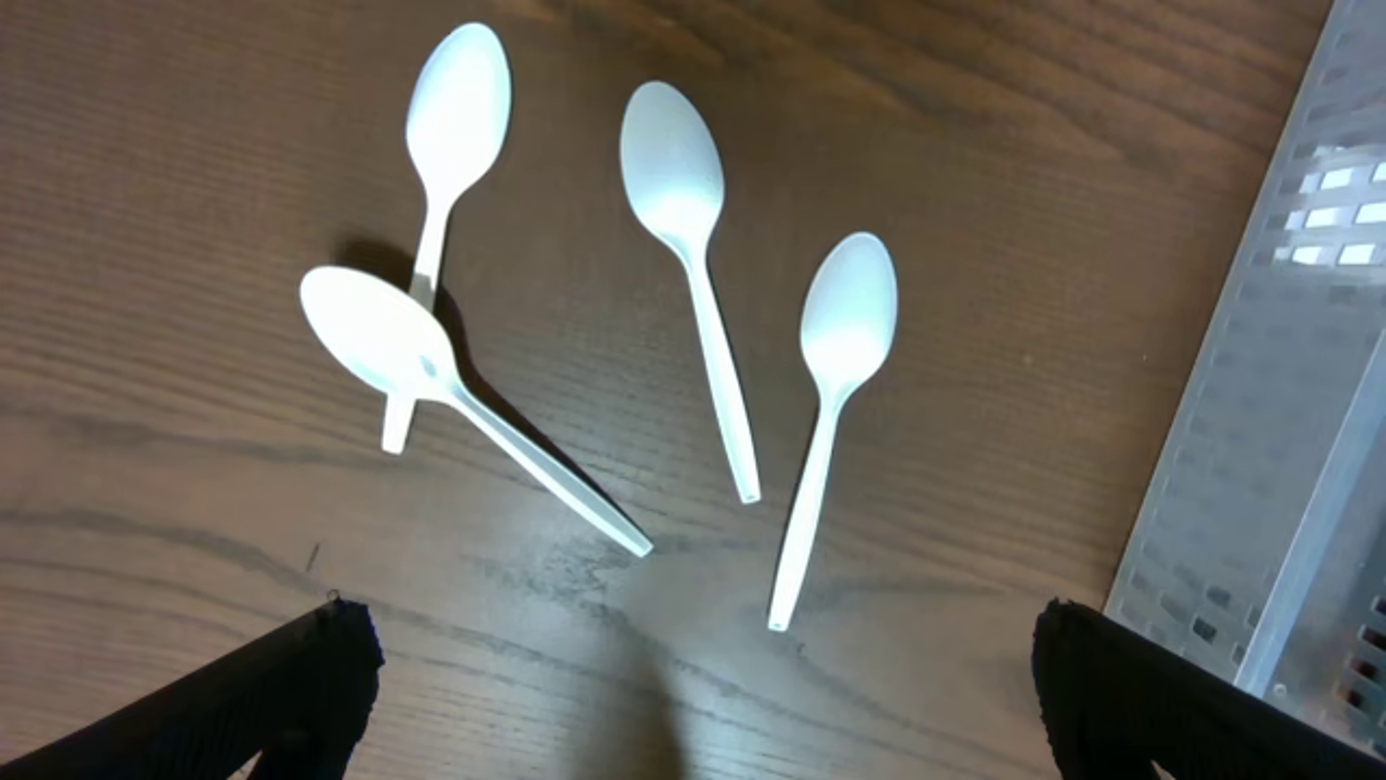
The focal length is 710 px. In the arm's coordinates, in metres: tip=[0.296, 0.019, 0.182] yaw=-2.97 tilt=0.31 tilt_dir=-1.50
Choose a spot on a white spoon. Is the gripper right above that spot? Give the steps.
White spoon: at (672, 165)
Where the gripper would land: (680, 403)
Offset right in the picture ≈ -0.003 m
Offset up in the picture ≈ 0.092 m
Picture right, in the arm's axes = (cos(yaw), sin(yaw)) = (cos(-2.97), sin(-2.97)) = (-0.985, -0.171)
Picture up, in the arm's axes = (-sin(yaw), cos(yaw)) = (0.171, -0.985)
Move = offset right × picture right + offset up × picture up = -0.003 × (-0.985, -0.171) + 0.092 × (0.171, -0.985) = (0.019, -0.090) m
New position = tip + move = (0.296, 0.019) + (0.019, -0.090) = (0.315, -0.071) m
Distance to move = √(0.019² + (-0.090)²) = 0.092 m
Lined up (within 0.02 m)? 0.092 ≥ 0.02, so no
